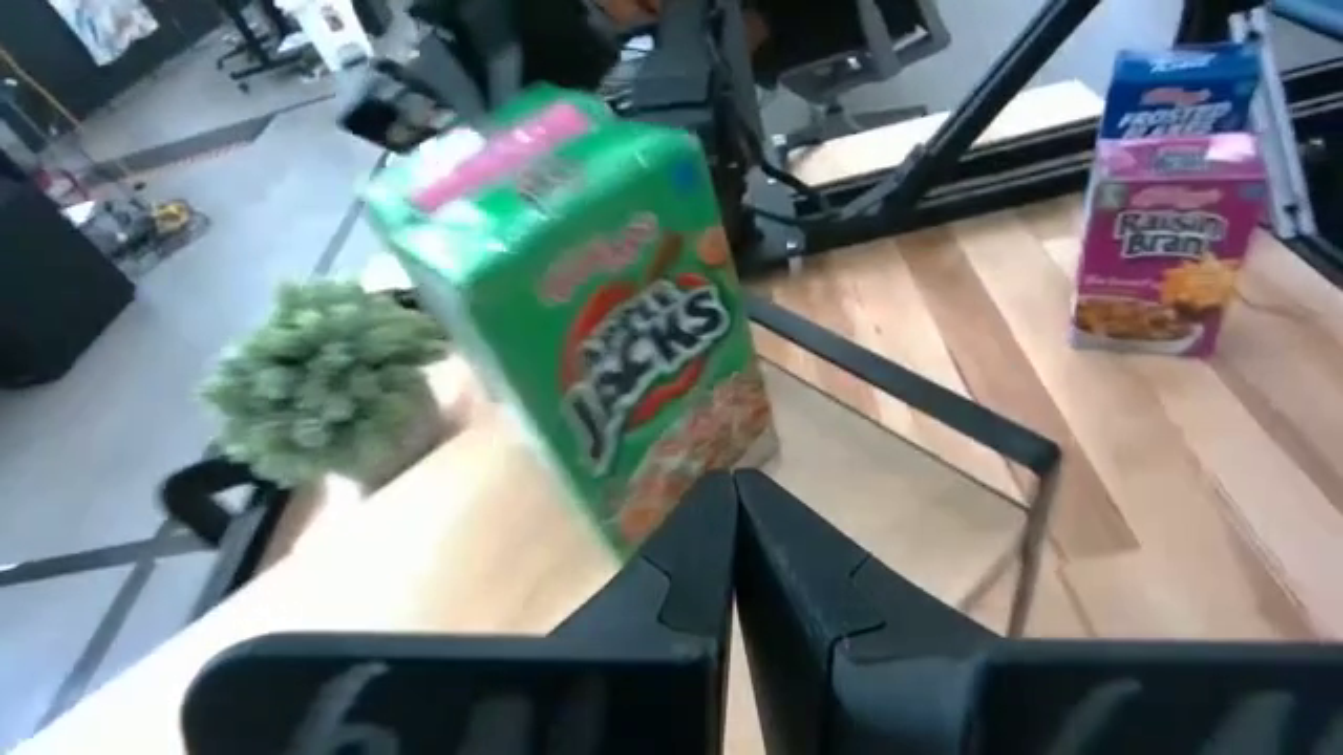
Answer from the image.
Operator: If this photo were cut into a left photo and a right photo, which one, left or right, would the blue box seen at x=1182, y=91 mostly fit into?
Robot: right
Operator: What sign is the blue box seen at x=1182, y=91's horizontal offset from centre if leftward counts as positive, positive or negative?
Robot: negative
